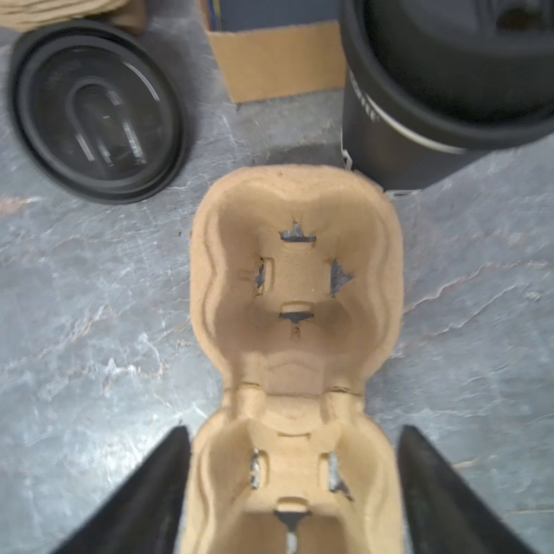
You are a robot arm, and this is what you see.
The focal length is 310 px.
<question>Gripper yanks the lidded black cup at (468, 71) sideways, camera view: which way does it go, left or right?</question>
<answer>left</answer>
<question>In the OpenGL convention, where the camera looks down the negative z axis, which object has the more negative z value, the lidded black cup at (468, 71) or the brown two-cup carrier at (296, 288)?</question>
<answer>the brown two-cup carrier</answer>
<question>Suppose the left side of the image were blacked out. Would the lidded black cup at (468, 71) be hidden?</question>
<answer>no</answer>
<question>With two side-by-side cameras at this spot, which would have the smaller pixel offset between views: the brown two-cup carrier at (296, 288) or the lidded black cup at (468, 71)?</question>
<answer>the brown two-cup carrier</answer>
